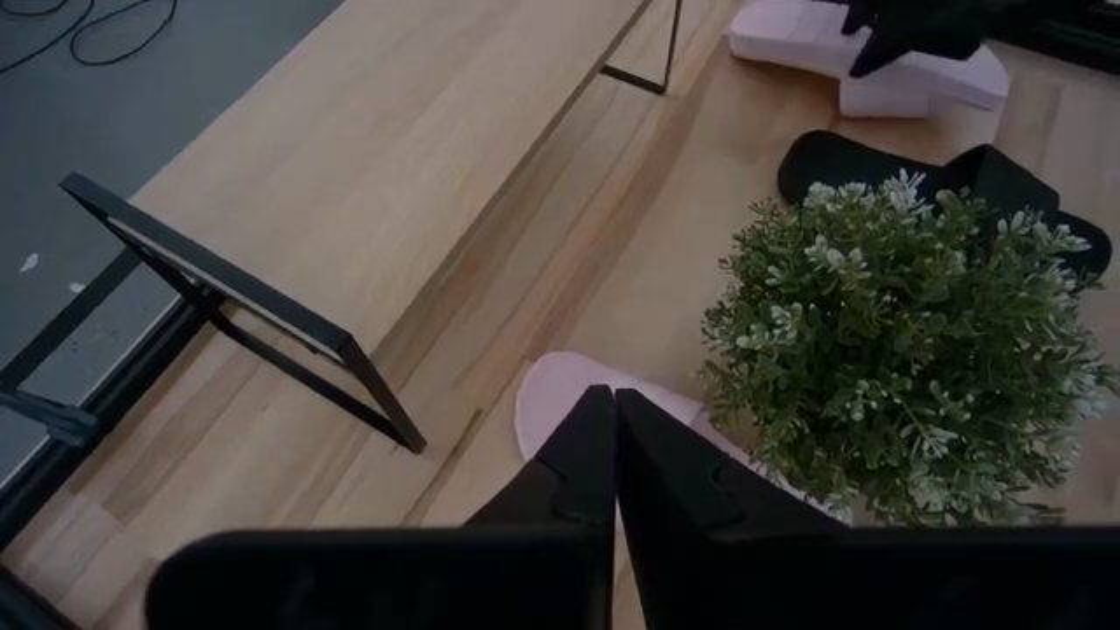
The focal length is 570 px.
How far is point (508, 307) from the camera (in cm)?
47.0
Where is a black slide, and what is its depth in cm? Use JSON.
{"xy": [826, 158], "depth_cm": 49.2}
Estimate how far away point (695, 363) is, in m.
0.445
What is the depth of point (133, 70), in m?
1.824
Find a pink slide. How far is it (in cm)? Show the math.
Location: (783, 34)
Edge pixels: (730, 27), (1002, 106)
Size in the image = √((1002 - 730)² + (106 - 27)²) = 283 px
Actual size ≈ 25.9 cm
Distance = focal length × actual size / size in the image = 570 × 25.9 / 283 = 52.2 cm
